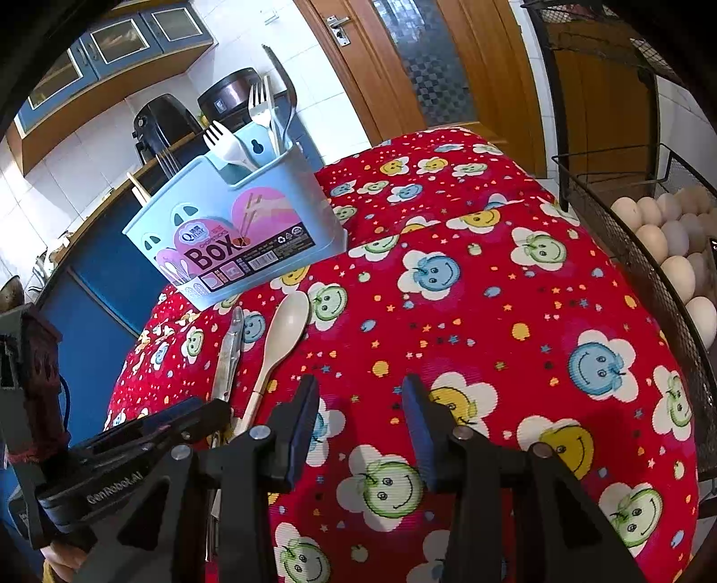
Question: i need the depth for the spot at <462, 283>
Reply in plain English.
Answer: The distance from the camera to the spot at <462, 283> is 152 mm.

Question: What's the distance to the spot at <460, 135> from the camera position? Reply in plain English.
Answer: The camera sees the spot at <460, 135> at a depth of 301 mm.

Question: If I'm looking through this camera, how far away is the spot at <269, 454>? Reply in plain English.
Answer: The image puts the spot at <269, 454> at a depth of 72 mm.

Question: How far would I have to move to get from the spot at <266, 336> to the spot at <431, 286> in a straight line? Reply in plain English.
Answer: The estimated distance from the spot at <431, 286> to the spot at <266, 336> is 118 mm.

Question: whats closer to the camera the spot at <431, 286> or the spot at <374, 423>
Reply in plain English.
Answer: Looking at the spot at <431, 286> and the spot at <374, 423>, the camera sits closer to the spot at <374, 423>.

